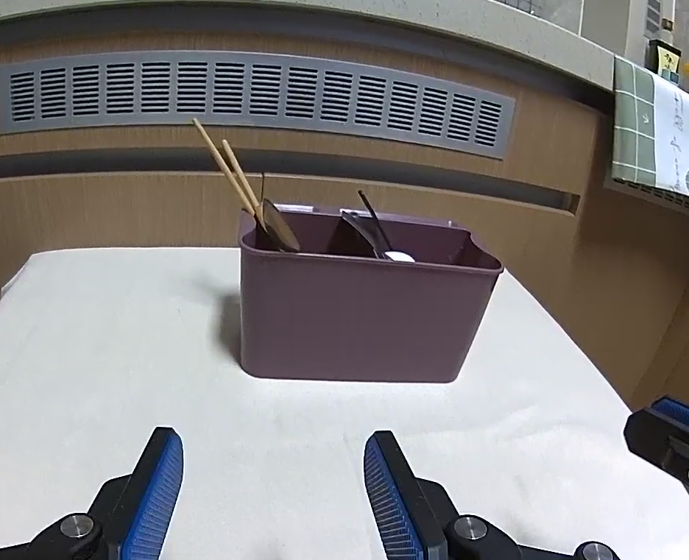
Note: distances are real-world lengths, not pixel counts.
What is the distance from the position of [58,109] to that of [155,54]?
0.119 metres

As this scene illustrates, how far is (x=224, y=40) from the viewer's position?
40.3cm

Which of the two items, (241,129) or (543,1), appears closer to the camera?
(241,129)

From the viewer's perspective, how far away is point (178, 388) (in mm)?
301

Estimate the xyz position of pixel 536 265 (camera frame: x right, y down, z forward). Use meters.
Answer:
(0.282, -0.026, 0.623)

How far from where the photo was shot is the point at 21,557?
55 millimetres

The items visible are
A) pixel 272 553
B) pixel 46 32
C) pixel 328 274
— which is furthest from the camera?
pixel 46 32

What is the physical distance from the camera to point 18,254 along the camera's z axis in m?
0.440

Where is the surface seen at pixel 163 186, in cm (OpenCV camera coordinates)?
(-19.3, -10.5, 45.8)

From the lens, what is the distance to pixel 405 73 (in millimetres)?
462

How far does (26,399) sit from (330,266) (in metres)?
0.236

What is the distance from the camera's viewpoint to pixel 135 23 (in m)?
0.369

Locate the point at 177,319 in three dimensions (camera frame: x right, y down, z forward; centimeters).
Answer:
(-14.4, 3.4, 37.2)

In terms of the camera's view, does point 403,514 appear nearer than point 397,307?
Yes

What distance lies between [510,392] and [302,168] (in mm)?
317

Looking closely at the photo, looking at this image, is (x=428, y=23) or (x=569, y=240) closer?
(x=428, y=23)

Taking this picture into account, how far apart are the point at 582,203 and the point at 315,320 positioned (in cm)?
49.1

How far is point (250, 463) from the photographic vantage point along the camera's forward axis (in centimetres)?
25.6

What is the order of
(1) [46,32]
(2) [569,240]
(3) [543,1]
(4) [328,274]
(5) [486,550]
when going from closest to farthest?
(5) [486,550], (4) [328,274], (1) [46,32], (2) [569,240], (3) [543,1]

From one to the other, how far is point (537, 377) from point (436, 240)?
0.517 ft

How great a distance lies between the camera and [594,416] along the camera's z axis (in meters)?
0.349

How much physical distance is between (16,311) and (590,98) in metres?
0.727

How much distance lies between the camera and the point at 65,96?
14.99 inches
